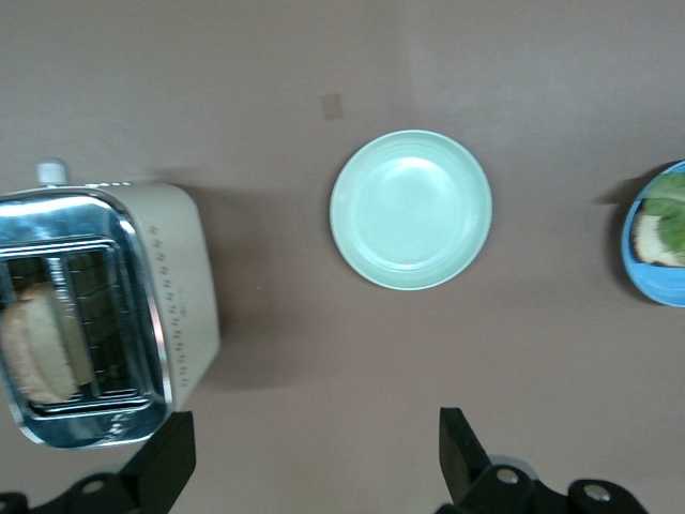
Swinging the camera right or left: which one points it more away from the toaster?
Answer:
right
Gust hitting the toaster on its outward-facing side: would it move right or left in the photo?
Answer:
right
